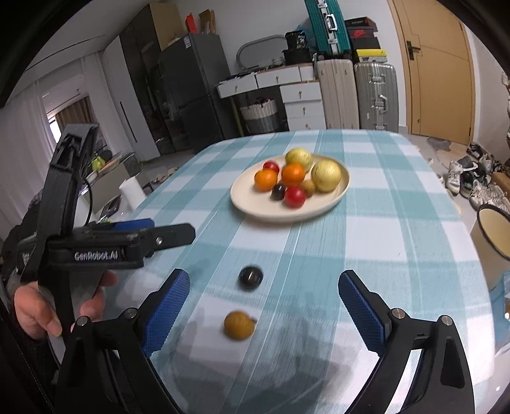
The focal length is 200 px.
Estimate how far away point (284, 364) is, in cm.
14.8
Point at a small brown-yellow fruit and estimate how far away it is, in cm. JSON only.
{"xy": [239, 324], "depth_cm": 16.7}
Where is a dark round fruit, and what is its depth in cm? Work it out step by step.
Position in the image: (250, 277)
Endpoints: (238, 275), (262, 280)
Size in the image = sqrt((262 - 238)^2 + (280 - 275)^2) = 25 px
Actual size ≈ 2.8 cm
Depth = focal length * actual size / size in the image = 200 * 2.8 / 25 = 22.4 cm
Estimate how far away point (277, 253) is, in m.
0.256
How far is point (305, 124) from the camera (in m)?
1.739
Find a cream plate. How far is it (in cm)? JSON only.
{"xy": [245, 200], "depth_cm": 34.6}
